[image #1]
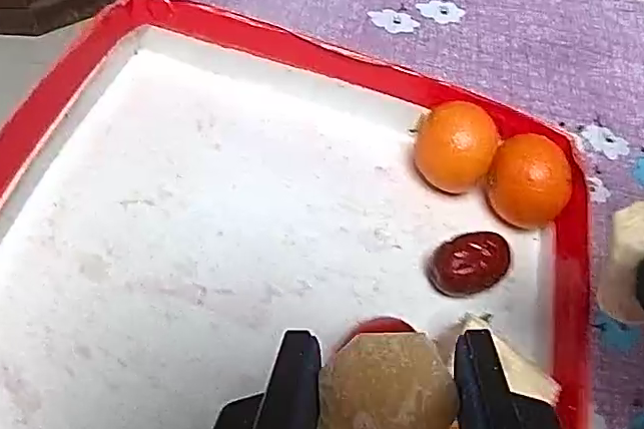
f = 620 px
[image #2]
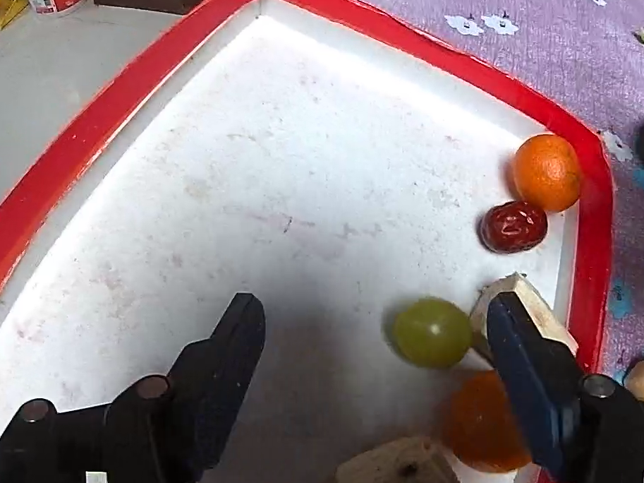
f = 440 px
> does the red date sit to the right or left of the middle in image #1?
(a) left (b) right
b
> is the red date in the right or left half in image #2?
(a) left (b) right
b
